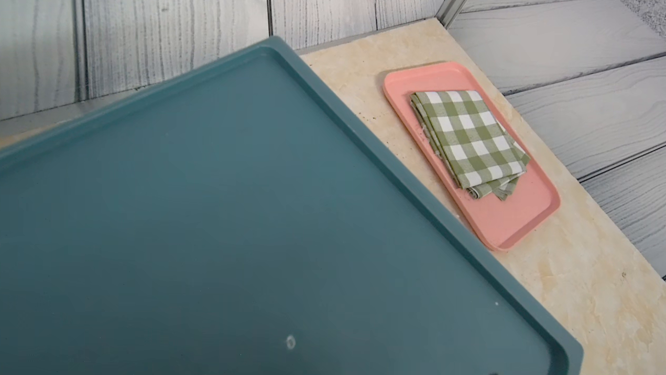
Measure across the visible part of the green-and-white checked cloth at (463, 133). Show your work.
Physical size ≈ 19.2 cm
Edges: (430, 91), (511, 193)
Apparent size = √((511 - 430)² + (193 - 91)²) = 130 px
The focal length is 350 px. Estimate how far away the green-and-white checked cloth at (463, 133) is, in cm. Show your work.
Distance from the camera = focal length · physical size / apparent size = 350 · 19.2 / 130 = 51.7 cm
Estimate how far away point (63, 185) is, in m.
0.116
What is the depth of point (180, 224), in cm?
12.5
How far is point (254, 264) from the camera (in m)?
0.128
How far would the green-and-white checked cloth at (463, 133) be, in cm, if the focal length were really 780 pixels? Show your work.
Distance from the camera = focal length · physical size / apparent size = 780 · 19.2 / 130 = 115.2 cm
